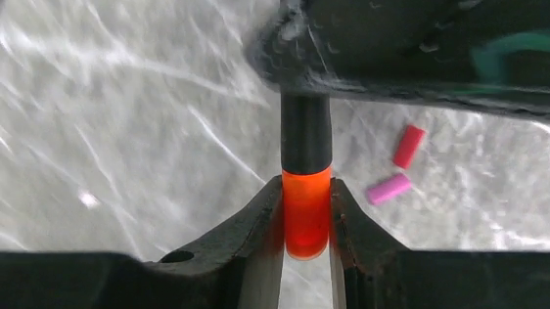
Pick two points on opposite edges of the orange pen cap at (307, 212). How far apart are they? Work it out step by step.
Real span ≈ 1.2 cm
Opposite edges: (284, 214), (329, 212)
Span in the image = sqrt((329 - 284)^2 + (214 - 212)^2) = 45 px
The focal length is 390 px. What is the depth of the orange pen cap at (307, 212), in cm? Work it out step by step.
Distance = focal length * real span / span in the image = 390 * 1.2 / 45 = 10.4 cm
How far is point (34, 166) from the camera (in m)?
0.216
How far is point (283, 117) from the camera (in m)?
0.122
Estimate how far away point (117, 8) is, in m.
0.207
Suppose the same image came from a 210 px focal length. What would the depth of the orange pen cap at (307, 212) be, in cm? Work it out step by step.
Distance = focal length * real span / span in the image = 210 * 1.2 / 45 = 5.6 cm
